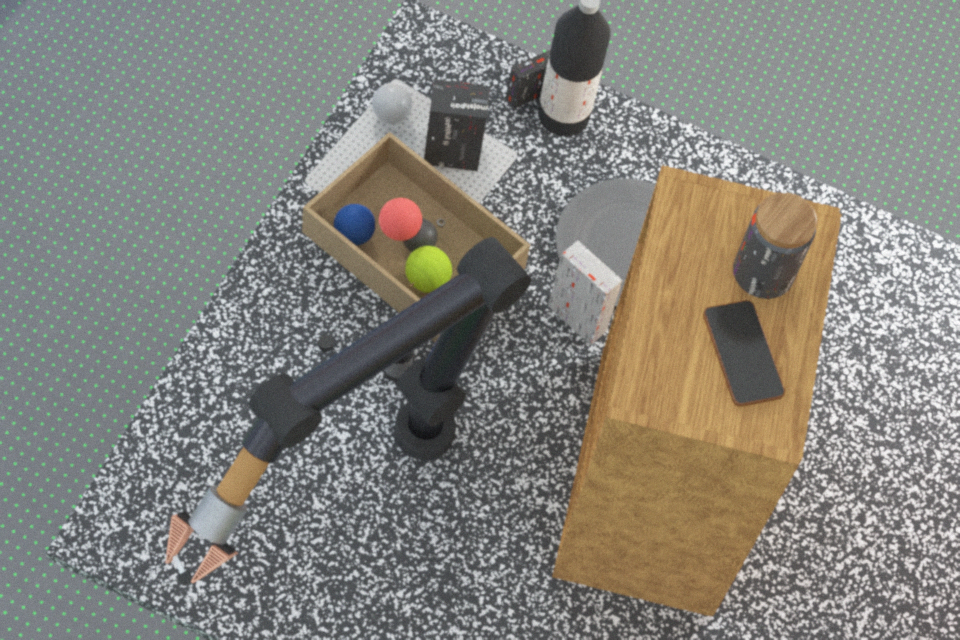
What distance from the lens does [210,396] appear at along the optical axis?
3.022m

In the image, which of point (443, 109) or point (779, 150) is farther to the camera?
point (779, 150)

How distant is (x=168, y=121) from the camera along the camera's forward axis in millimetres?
4327

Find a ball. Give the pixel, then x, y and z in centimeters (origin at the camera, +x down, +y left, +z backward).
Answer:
[400,219], at (-15.5, 12.3, -307.2)

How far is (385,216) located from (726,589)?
77.8 cm

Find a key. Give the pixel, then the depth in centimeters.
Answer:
(183, 573), 276.8 centimeters

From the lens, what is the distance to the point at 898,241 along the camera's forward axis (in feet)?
10.740

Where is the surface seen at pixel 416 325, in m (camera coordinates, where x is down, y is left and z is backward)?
(0.007, 0.086, -2.688)

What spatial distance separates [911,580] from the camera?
298.5cm

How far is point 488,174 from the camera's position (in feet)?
10.695

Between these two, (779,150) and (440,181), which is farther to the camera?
(779,150)

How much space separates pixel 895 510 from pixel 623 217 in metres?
0.641

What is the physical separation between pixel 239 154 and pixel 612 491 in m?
1.898

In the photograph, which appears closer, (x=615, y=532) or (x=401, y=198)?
(x=615, y=532)

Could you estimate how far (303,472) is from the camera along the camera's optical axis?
9.765 feet

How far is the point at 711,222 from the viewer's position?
2.611m

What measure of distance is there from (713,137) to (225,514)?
112.0 cm

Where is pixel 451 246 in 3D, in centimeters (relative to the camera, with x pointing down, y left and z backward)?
(-11.8, 4.6, -318.4)

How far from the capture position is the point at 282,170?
14.090 ft
